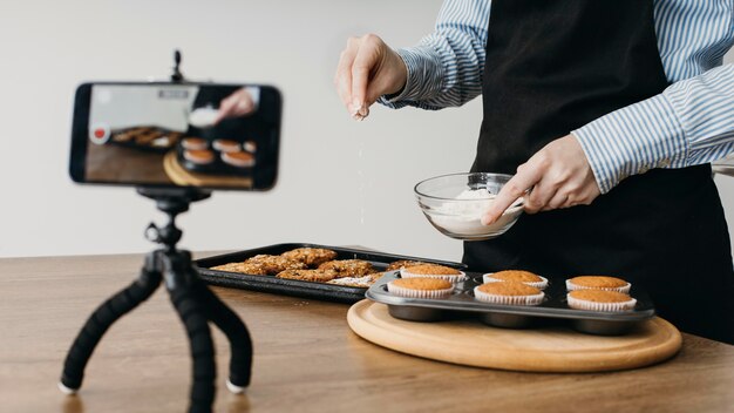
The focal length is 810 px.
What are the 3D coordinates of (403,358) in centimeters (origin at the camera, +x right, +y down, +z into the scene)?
(4, 16, 87)

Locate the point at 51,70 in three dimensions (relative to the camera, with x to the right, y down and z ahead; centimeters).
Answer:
(-110, -47, 281)

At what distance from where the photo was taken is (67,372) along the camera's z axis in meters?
0.69

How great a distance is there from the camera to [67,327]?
971mm

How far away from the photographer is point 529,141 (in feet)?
4.40

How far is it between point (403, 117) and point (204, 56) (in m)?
0.84

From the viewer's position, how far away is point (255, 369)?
80cm

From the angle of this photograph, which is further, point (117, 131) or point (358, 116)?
point (358, 116)

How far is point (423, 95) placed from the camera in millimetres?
1605

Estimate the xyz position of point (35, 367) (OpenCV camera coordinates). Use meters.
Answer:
(-0.32, 0.16, 0.79)

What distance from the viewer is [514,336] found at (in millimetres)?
890

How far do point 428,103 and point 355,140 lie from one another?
1.57 metres

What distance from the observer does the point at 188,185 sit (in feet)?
1.94

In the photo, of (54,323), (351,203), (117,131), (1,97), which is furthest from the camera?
(351,203)

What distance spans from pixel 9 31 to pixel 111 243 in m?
0.81

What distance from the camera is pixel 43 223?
2877 mm

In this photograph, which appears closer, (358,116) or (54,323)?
(54,323)

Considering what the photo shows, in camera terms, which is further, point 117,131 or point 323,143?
point 323,143

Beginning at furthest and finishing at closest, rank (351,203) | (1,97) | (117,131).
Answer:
(351,203), (1,97), (117,131)

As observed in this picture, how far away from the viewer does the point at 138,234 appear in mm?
2984

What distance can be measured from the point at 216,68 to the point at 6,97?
730 mm

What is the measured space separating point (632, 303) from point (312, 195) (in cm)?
238

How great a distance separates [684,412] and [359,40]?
0.85 metres
